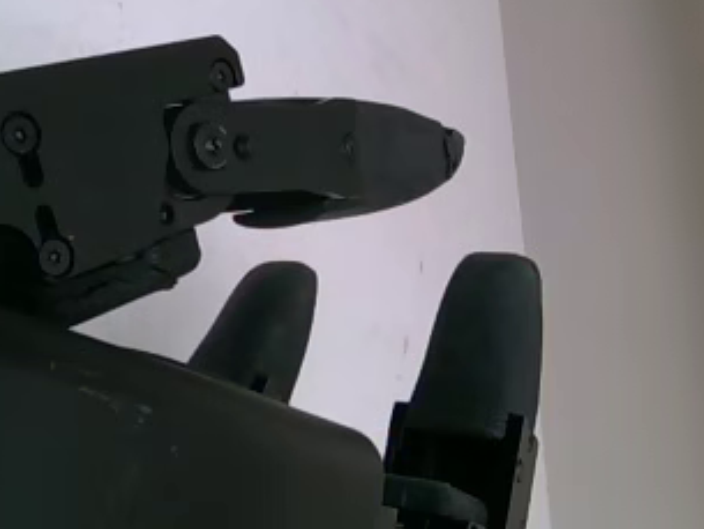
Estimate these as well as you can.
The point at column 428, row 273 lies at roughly 46.5 cm from the camera.
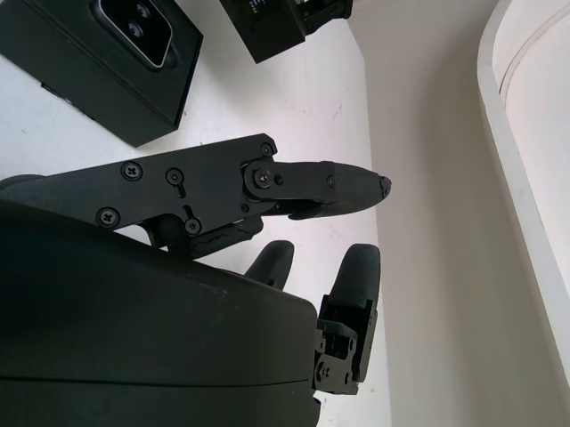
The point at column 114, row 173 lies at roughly 7.1 cm from the camera.
